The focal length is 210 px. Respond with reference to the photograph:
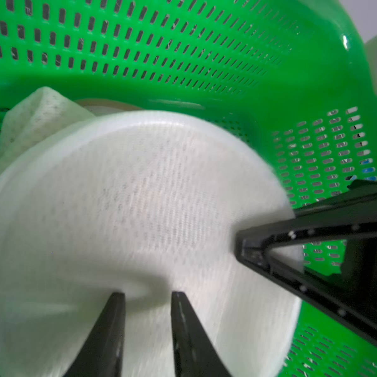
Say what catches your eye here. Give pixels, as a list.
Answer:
- stiff round panel (132,212)

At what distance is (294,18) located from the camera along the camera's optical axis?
16.1 centimetres

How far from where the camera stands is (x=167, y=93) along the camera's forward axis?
0.570 feet

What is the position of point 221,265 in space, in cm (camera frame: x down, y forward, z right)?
(4.2, 13.0, 1.8)

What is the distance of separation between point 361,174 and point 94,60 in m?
0.24

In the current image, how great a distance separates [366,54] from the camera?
0.20m

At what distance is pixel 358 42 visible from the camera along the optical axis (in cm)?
19.6

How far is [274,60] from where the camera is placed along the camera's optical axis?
0.20 m

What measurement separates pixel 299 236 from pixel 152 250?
79 millimetres

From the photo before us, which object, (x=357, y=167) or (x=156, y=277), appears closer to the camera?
(x=156, y=277)

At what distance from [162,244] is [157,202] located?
0.02 metres

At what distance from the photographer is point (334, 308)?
119mm

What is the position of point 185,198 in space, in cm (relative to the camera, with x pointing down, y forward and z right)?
(0.5, 11.1, -0.3)

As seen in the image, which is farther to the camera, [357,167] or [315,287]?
[357,167]

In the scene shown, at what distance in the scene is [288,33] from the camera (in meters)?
0.17

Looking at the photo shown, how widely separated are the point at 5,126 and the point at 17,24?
0.05 meters

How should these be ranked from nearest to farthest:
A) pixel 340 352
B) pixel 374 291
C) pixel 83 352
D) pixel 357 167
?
1. pixel 83 352
2. pixel 374 291
3. pixel 340 352
4. pixel 357 167

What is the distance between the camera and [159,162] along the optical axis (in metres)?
0.10
